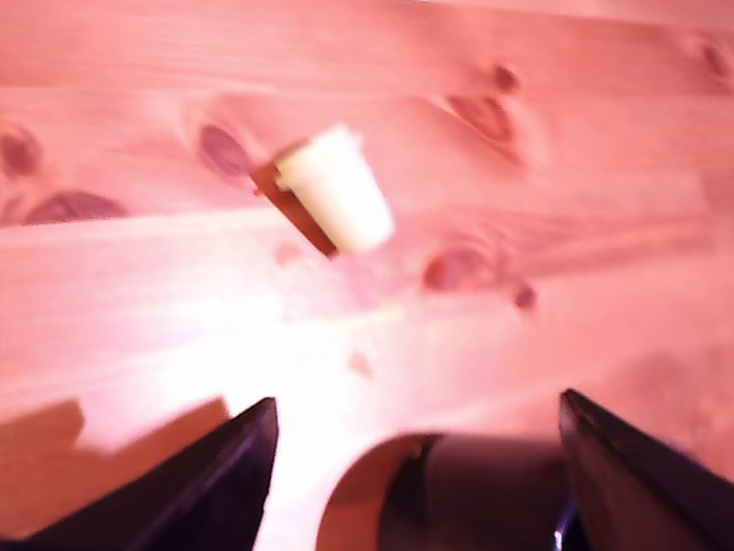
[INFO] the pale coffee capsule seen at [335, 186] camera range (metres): 0.23
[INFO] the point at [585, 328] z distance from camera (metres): 0.31
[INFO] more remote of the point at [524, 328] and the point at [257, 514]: point at [524, 328]
